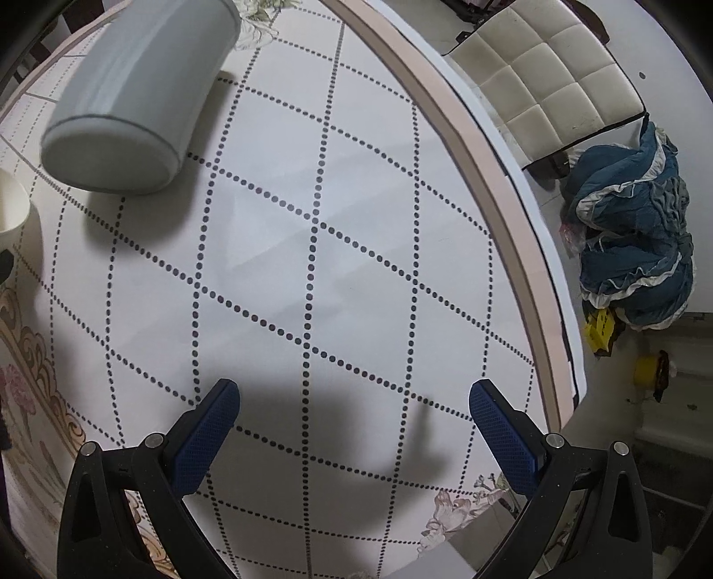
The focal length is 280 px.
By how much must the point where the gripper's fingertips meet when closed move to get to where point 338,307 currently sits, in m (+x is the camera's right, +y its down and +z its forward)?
(-0.009, -0.034, 0.010)

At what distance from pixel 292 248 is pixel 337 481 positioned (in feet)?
0.45

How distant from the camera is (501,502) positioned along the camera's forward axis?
17.8 centimetres

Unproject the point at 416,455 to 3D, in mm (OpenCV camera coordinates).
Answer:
(40, 98, 152)

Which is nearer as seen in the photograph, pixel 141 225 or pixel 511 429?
pixel 511 429

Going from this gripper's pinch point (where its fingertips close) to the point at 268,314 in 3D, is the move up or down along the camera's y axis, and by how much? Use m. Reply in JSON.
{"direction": "up", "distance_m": 0.030}

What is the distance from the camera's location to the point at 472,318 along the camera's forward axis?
0.532ft

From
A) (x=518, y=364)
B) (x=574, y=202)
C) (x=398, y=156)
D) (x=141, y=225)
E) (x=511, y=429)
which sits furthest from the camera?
(x=574, y=202)

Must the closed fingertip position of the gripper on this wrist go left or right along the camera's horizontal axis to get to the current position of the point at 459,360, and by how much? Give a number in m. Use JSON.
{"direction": "right", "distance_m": 0.064}

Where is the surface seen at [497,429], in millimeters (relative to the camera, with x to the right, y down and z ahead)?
(52, 46, 82)

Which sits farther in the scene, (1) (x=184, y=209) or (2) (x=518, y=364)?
(2) (x=518, y=364)

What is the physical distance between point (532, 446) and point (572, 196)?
5.758ft

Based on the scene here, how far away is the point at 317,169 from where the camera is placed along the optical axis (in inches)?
5.36

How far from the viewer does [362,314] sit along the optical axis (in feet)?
0.47

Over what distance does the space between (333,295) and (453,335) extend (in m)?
0.08

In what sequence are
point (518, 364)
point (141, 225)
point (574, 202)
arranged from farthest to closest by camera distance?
point (574, 202) > point (518, 364) > point (141, 225)

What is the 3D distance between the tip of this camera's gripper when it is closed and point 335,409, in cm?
2.6

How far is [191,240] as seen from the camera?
11.9cm

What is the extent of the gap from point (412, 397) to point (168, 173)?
0.17 meters

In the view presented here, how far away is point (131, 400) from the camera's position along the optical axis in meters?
0.11

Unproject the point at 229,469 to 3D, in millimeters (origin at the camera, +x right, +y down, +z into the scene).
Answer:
(-70, 94, 122)

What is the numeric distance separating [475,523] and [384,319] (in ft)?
0.70

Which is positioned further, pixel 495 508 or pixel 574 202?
pixel 574 202

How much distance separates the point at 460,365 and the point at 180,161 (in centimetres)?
18.8

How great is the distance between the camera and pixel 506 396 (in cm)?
17.2

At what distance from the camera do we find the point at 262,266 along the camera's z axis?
0.13 metres

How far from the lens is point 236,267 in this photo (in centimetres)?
12.6
